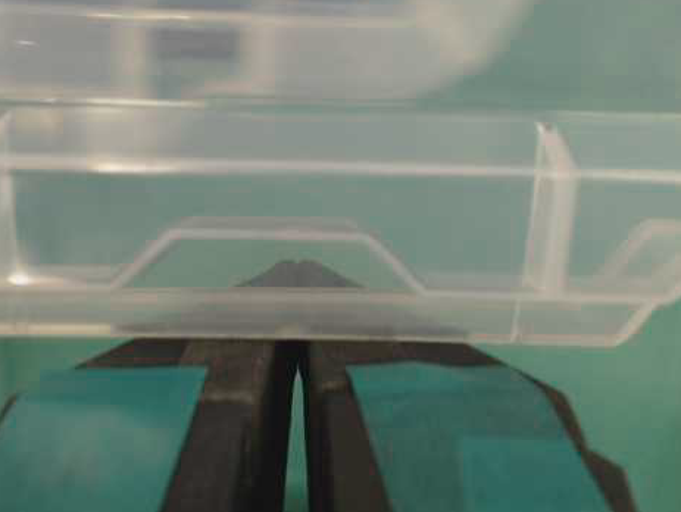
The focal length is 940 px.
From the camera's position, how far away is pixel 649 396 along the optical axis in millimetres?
361

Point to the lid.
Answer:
[271,181]

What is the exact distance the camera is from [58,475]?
0.07 metres

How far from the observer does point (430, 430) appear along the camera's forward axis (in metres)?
0.08

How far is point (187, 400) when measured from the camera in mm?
85

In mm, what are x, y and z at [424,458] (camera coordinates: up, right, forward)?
(-17, 7, 78)

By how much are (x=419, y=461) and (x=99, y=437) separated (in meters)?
0.03

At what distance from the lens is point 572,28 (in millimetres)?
301

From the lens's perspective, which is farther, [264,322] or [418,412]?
[264,322]

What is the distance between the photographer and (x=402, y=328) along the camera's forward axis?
110mm

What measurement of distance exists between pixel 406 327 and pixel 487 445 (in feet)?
0.10

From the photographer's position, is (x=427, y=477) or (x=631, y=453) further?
(x=631, y=453)

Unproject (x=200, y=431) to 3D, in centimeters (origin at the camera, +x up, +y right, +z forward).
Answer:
(-1.5, -1.2, 8.1)

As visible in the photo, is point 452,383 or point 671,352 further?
point 671,352

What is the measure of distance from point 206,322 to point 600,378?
0.904 feet

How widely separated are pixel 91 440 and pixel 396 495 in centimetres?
2.6

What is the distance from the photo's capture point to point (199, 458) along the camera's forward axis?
0.08 meters

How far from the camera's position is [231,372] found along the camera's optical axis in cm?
9.3
